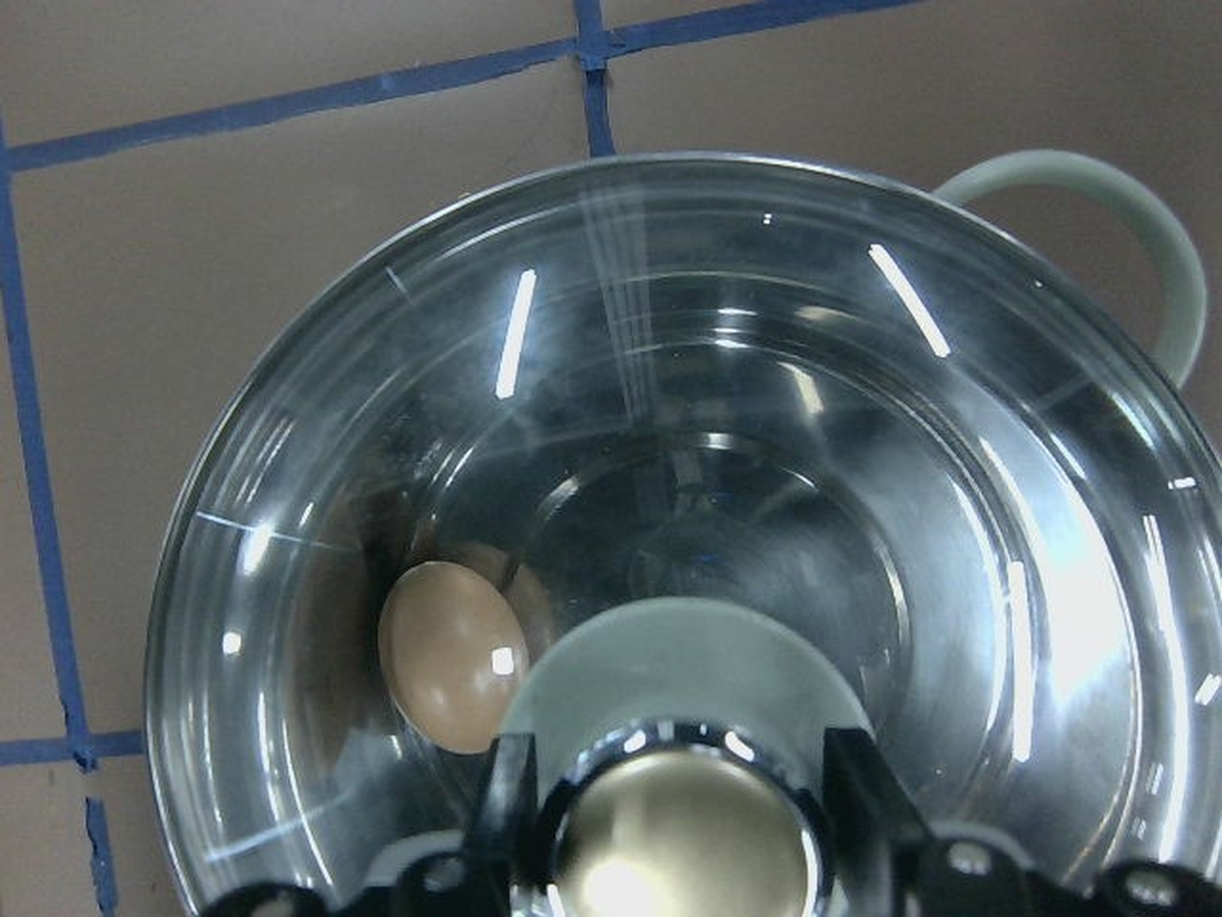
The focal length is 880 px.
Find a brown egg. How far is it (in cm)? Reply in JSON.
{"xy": [451, 644], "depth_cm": 26.3}
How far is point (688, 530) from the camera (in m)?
0.281
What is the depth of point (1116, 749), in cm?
20.2
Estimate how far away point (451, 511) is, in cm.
26.5
